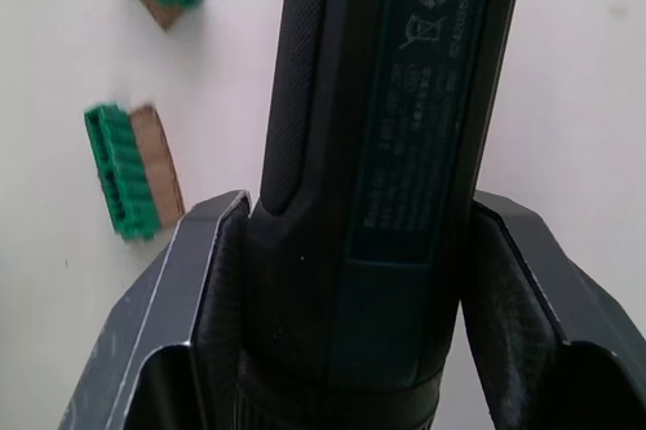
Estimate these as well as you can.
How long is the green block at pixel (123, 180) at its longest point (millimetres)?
That's around 47 millimetres.
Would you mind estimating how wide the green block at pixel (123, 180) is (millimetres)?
Roughly 14 millimetres.
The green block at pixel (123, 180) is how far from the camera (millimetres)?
168 millimetres, roughly.
